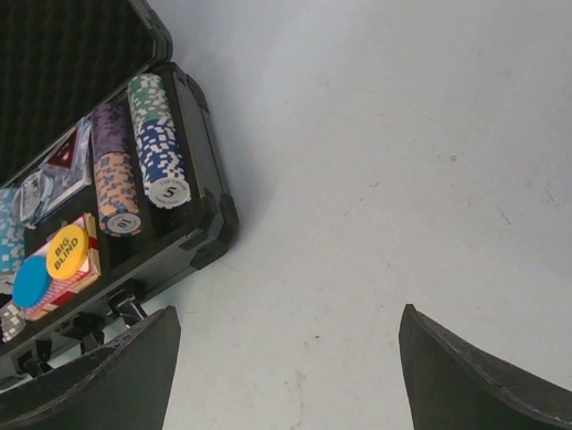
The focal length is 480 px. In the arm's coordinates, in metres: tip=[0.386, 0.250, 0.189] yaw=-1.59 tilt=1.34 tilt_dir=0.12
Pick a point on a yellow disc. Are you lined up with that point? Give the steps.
Yellow disc: at (69, 248)
Going straight down, the gripper lands at: (437, 394)
Error right in the image: about -0.285 m
Error up in the image: about 0.138 m
Image right, in the arm's axes = (cos(yaw), sin(yaw)) = (cos(-1.59), sin(-1.59)) = (-0.019, -1.000)
Image up, in the arm's axes = (-sin(yaw), cos(yaw)) = (1.000, -0.019)
Move = error right * image right + error up * image up = -0.285 * (-0.019, -1.000) + 0.138 * (1.000, -0.019) = (0.143, 0.282) m
New position = tip + move = (0.386, 0.250) + (0.143, 0.282) = (0.529, 0.532) m
Distance to move = sqrt(0.143^2 + 0.282^2) = 0.316 m
Lined up (within 0.02 m)? 0.316 >= 0.02, so no
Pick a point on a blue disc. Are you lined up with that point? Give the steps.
Blue disc: at (32, 281)
Going straight down, the gripper lands at: (437, 394)
Error right in the image: about -0.333 m
Error up in the image: about 0.118 m
Image right, in the arm's axes = (cos(yaw), sin(yaw)) = (cos(-1.59), sin(-1.59)) = (-0.019, -1.000)
Image up, in the arm's axes = (-sin(yaw), cos(yaw)) = (1.000, -0.019)
Move = error right * image right + error up * image up = -0.333 * (-0.019, -1.000) + 0.118 * (1.000, -0.019) = (0.124, 0.331) m
New position = tip + move = (0.386, 0.250) + (0.124, 0.331) = (0.510, 0.581) m
Distance to move = sqrt(0.124^2 + 0.331^2) = 0.353 m
Lined up (within 0.02 m)? 0.353 >= 0.02, so no
